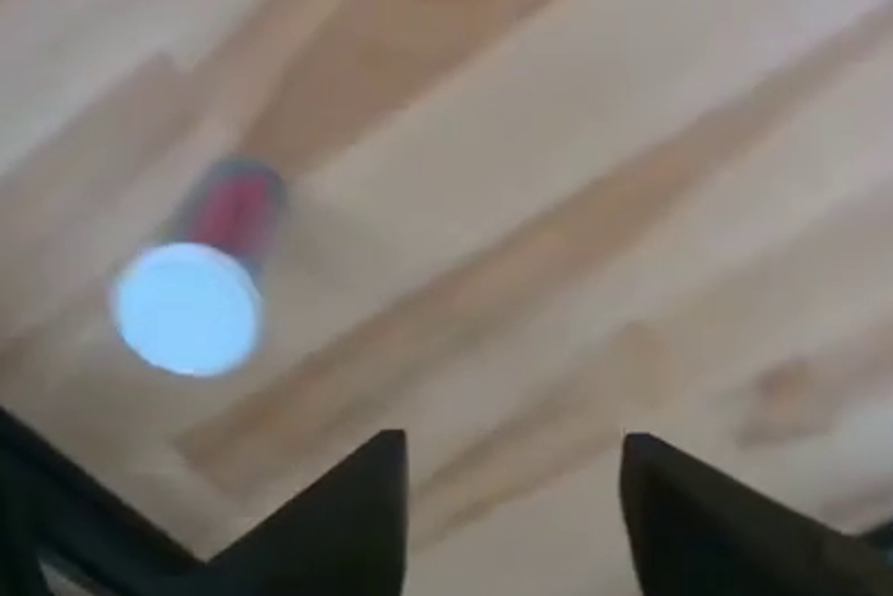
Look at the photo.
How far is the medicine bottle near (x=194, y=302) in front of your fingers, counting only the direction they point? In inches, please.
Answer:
1.8 inches
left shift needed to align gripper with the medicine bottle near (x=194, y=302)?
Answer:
yes
